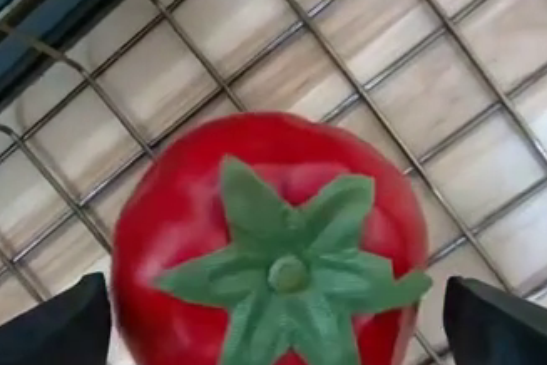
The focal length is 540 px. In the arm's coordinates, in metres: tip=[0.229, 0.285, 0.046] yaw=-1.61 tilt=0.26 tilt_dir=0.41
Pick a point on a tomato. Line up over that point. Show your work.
Tomato: pixel (270, 270)
Going straight down, the gripper lands at: (282, 298)
Offset right in the image ≈ -0.001 m
Offset up in the image ≈ 0.009 m
Image right, in the arm's axes = (cos(yaw), sin(yaw)) = (cos(-1.61), sin(-1.61)) = (-0.039, -0.999)
Image up, in the arm's axes = (-sin(yaw), cos(yaw)) = (0.999, -0.039)
Move = offset right * image right + offset up * image up = -0.001 * (-0.039, -0.999) + 0.009 * (0.999, -0.039) = (0.009, 0.001) m
New position = tip + move = (0.229, 0.285) + (0.009, 0.001) = (0.238, 0.286) m
Length of the move = sqrt(0.009^2 + 0.001^2) = 0.009 m
Lined up before the move (within 0.02 m)? 0.009 < 0.02, so yes
